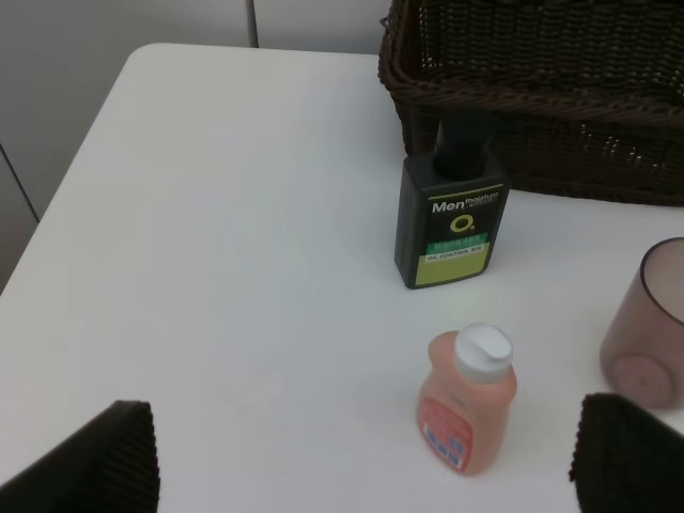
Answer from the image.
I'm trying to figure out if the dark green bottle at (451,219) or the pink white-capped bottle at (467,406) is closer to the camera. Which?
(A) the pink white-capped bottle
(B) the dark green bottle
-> (A) the pink white-capped bottle
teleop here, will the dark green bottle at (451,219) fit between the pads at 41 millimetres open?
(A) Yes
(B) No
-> (B) No
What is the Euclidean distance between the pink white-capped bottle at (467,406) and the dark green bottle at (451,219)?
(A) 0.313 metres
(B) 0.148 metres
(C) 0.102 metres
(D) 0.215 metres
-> (B) 0.148 metres
